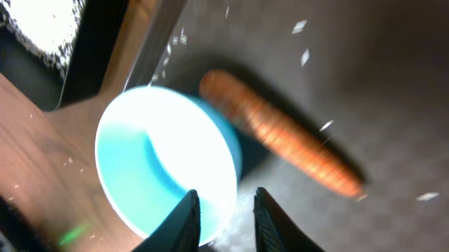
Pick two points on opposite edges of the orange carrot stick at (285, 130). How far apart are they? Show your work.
Physical size ≈ 2.4 cm
Edges: (271, 150), (293, 120)
Size in the image = sqrt((293 - 271)^2 + (150 - 120)^2) = 37 px
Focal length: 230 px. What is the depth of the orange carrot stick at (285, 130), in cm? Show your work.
Depth = focal length * physical size / size in the image = 230 * 2.4 / 37 = 14.9 cm
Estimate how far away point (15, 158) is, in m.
0.331
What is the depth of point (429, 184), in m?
0.137
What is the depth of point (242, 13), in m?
0.157
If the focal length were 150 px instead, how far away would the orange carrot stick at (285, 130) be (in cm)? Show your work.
Depth = focal length * physical size / size in the image = 150 * 2.4 / 37 = 9.7 cm
